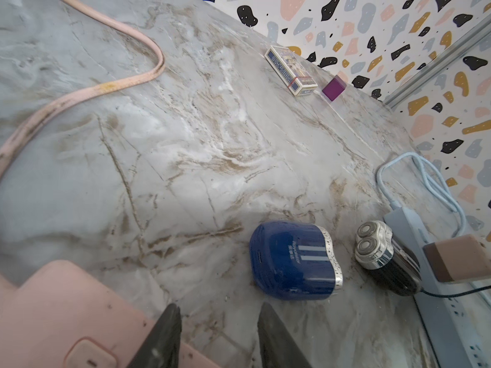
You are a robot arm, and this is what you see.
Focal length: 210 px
(1) Looking at the image, how far left or right of the fingertips is the brown adapter seen at 458,263?
A) right by 0.257 m B) left by 0.257 m
Solution: A) right by 0.257 m
(2) Looking at the image, how far left or right of the fingertips is the pale power strip seen at 455,324?
A) left by 0.243 m B) right by 0.243 m
Solution: B) right by 0.243 m
(3) Looking at the image, how far left or right of the fingertips is the black shaver seen at 383,259?
A) left by 0.162 m B) right by 0.162 m
Solution: B) right by 0.162 m
(4) How far to go forward till I'm level with the black shaver seen at 383,259?
A) 0.030 m B) 0.169 m C) 0.095 m D) 0.053 m
Solution: C) 0.095 m
(5) What is the remaining forward travel for the fingers to reach the pale power strip seen at 455,324?
A) 0.137 m B) 0.039 m C) 0.021 m D) 0.073 m
Solution: D) 0.073 m
(6) How far in front of the end effector tip, along its axis, is the brown adapter seen at 458,263?
A) 0.037 m B) 0.107 m C) 0.063 m
Solution: B) 0.107 m
